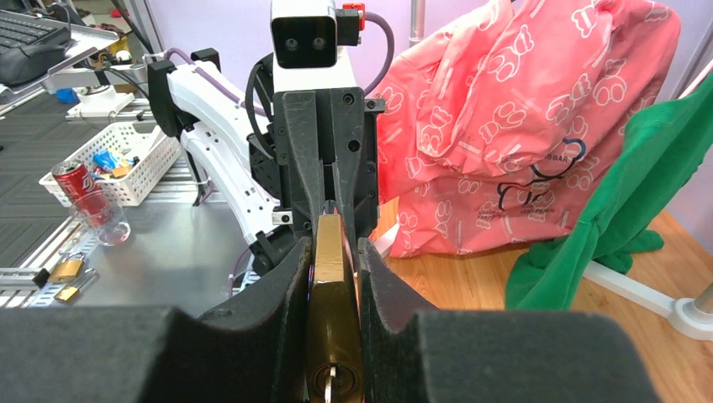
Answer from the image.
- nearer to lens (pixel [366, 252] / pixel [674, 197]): pixel [366, 252]
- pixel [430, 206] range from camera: 59 centimetres
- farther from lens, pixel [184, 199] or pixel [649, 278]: pixel [184, 199]
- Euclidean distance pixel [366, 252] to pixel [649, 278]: 72 centimetres
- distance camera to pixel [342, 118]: 23 centimetres
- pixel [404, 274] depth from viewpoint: 66 centimetres
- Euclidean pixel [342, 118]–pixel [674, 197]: 84 centimetres
